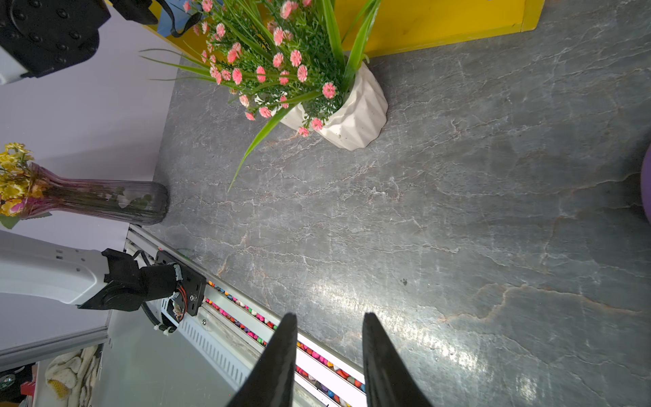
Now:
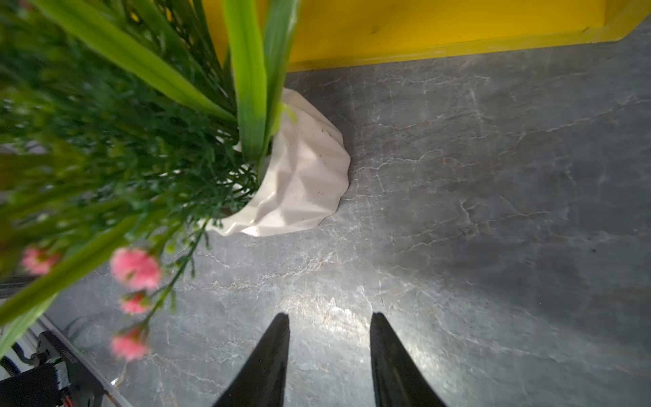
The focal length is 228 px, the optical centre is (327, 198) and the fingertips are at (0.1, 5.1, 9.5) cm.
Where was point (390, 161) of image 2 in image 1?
[411, 105]
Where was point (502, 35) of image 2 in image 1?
[473, 30]
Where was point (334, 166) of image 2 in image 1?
[381, 104]
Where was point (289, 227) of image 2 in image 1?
[355, 131]
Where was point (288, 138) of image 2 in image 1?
[362, 76]
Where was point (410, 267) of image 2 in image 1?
[422, 161]
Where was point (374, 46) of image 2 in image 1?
[404, 41]
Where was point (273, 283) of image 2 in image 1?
[335, 186]
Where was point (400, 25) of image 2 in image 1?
[419, 29]
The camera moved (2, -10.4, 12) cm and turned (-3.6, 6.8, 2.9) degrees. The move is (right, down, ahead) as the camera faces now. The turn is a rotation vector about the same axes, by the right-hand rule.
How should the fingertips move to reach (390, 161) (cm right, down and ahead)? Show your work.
In image 1: (411, 105)
Lens distortion: small, but non-square pixels can throw off triangulation
Estimated depth ≈ 16.0 cm
Right of the camera ≈ 4.4 cm
Down from the camera ≈ -2.4 cm
From the fingertips = (right, down, depth) − fingertips = (4.4, -2.4, 16.0) − (0.1, 5.1, 9.5) = (4.3, -7.5, 6.5) cm
Is that point where the fingertips would close? no
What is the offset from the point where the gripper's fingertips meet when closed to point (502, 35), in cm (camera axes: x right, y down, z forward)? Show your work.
In image 1: (473, 30)
Lens distortion: small
Corrected for the turn = (473, 30) rotated by (3.6, -6.8, -2.9) degrees = (435, 12)
Parallax in x = 435 − 502 = -67 px
Pixels from centre = 435 − 327 = 108 px
Depth = (focal length × move right − pixels from centre × move ahead) ÷ parallax = (228 × 2 − 108 × 12) ÷ (-67) = (456 − 1296) ÷ (-67) = -840 ÷ (-67) = 12.5 cm
Right of the camera ≈ 9.6 cm
Down from the camera ≈ -8.3 cm
From the fingertips = (right, down, depth) − fingertips = (9.6, -8.3, 12.5) − (0.1, 5.1, 9.5) = (9.5, -13.4, 3.0) cm
Is that point where the fingertips would close? no
